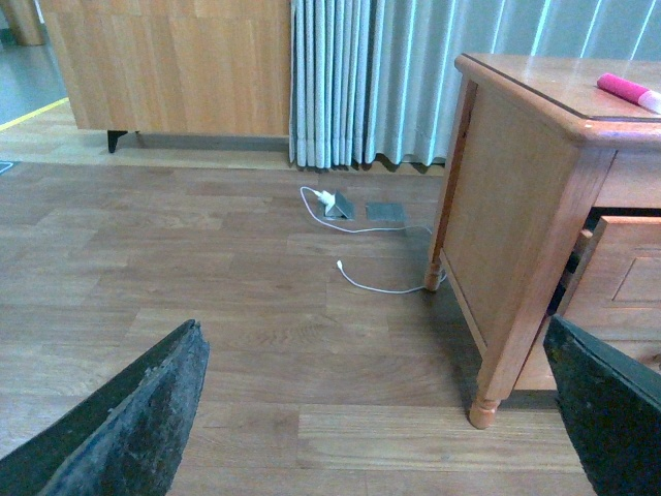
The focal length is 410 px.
the point at (365, 245) z-depth: 45.8 in
the brown wooden floor near (208, 311) distance from lens: 35.9 in
depth to the point at (500, 182): 23.0 in
the point at (611, 383) depth value: 3.0 in
